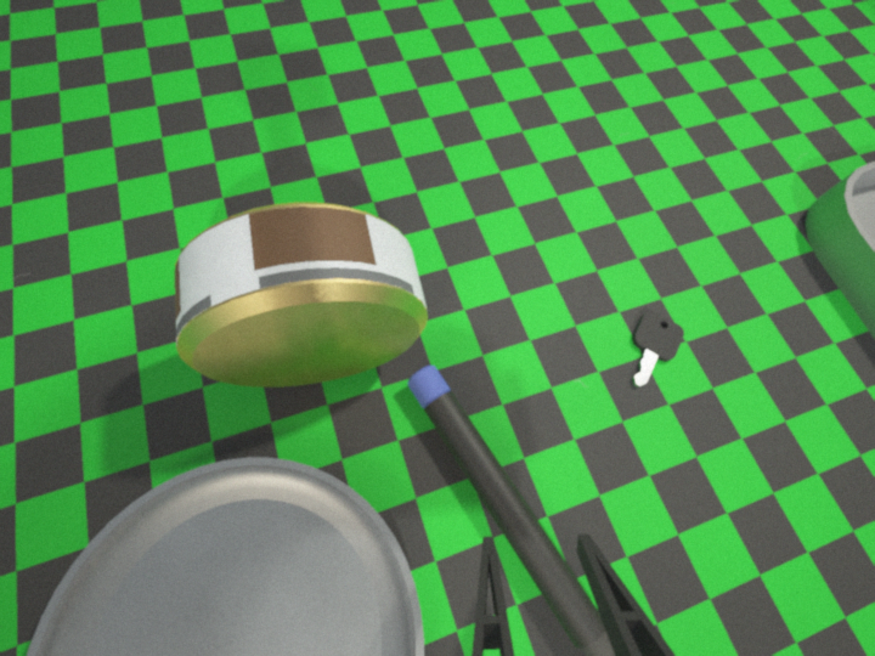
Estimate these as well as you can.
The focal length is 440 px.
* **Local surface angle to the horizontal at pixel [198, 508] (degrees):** 15
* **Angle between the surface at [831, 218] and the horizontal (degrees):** 90
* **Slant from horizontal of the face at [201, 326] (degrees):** 57
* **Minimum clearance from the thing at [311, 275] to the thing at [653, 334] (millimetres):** 104
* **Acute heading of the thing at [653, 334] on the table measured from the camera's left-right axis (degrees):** 59
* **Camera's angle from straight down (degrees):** 22
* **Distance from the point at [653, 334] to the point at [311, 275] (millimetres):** 166
